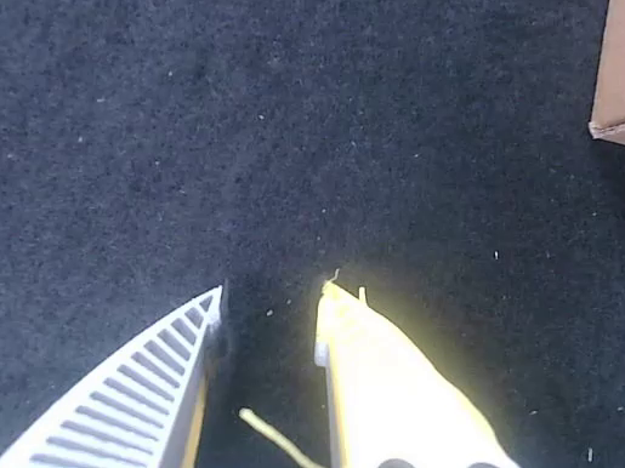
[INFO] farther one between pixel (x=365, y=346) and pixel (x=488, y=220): Pixel (x=488, y=220).
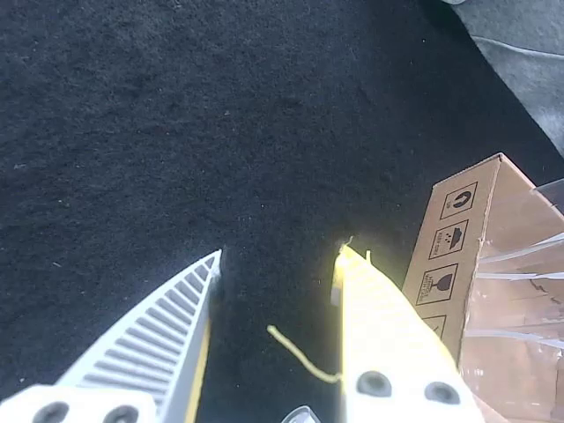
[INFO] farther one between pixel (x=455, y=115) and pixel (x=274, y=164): Pixel (x=455, y=115).
